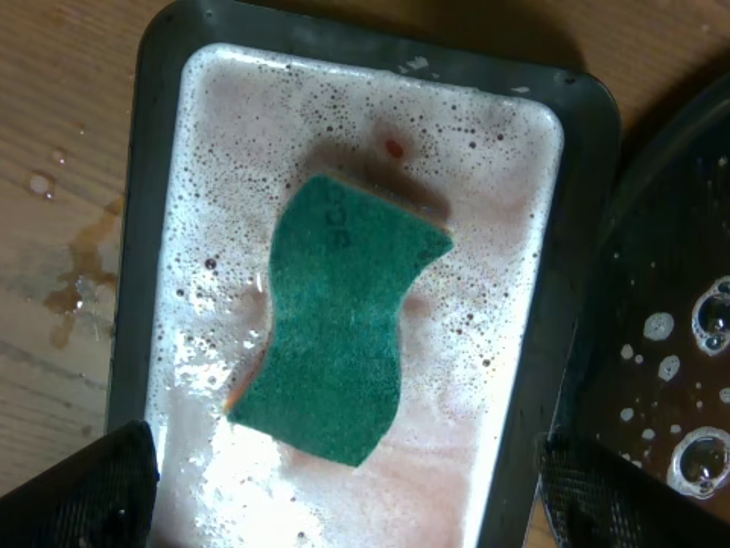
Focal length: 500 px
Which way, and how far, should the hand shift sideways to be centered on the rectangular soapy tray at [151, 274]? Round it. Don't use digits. left nine centimetres
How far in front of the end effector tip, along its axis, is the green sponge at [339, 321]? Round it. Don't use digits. eleven centimetres
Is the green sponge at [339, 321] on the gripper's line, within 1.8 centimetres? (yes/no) no
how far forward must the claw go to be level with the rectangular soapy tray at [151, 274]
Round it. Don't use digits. twelve centimetres
